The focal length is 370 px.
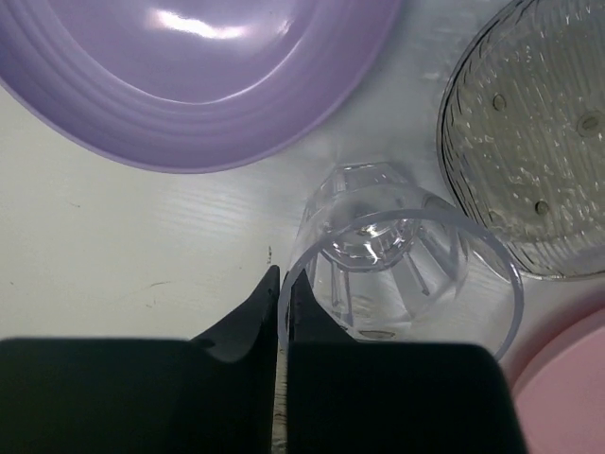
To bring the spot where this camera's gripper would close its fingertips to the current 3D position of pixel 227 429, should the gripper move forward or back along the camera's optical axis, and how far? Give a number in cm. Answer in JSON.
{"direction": "back", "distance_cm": 9.9}

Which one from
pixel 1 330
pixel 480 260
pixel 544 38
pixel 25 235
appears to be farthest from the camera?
pixel 1 330

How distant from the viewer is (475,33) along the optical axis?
0.162 m

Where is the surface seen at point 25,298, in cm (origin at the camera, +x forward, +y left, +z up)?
(25.3, 19.1, -4.7)

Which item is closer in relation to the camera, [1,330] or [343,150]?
[343,150]

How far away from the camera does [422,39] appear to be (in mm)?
166

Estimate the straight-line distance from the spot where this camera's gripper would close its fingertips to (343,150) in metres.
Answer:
0.076

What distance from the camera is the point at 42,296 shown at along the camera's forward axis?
0.252 metres

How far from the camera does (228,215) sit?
213 millimetres

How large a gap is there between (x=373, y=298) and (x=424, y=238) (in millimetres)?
47

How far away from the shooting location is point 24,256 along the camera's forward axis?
0.238m

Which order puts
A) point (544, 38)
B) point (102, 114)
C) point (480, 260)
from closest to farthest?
point (544, 38)
point (102, 114)
point (480, 260)

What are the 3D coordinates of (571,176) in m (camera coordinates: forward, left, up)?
(0.185, -0.135, 0.027)

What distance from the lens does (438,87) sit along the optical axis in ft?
0.569

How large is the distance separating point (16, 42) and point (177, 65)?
70 mm

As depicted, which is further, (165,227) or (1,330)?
(1,330)

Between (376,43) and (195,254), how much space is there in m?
0.153

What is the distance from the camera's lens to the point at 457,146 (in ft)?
0.602

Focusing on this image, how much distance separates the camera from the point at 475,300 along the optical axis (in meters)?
0.222

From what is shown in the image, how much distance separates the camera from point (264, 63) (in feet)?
0.579

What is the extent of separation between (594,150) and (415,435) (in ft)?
0.682

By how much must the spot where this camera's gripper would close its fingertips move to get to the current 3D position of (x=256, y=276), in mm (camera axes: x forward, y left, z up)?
(80, 22, -12)

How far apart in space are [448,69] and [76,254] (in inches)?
9.37

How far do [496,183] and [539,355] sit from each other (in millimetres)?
119

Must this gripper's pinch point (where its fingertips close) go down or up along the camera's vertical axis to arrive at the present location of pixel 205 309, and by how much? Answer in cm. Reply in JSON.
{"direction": "down", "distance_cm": 3.5}

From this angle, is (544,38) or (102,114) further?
(102,114)

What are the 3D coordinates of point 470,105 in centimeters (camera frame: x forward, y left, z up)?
(17.5, -8.0, 5.9)
